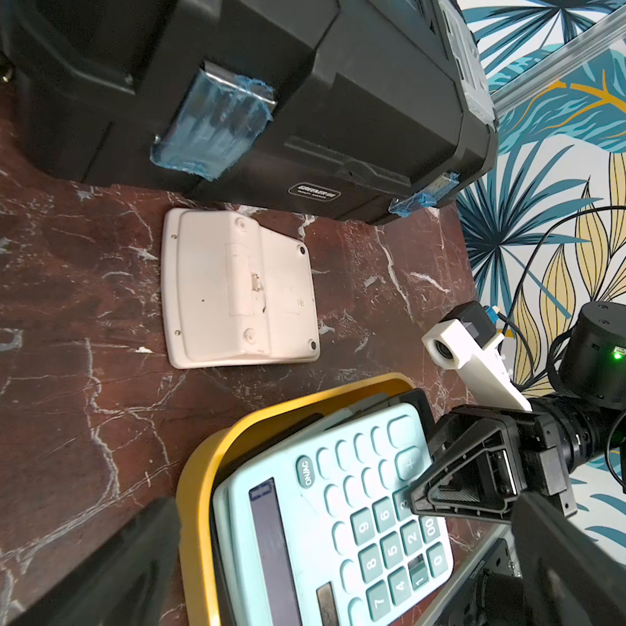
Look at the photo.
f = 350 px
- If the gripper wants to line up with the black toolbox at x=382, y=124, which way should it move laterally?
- Right
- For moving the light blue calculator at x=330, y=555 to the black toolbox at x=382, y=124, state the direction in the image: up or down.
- Up
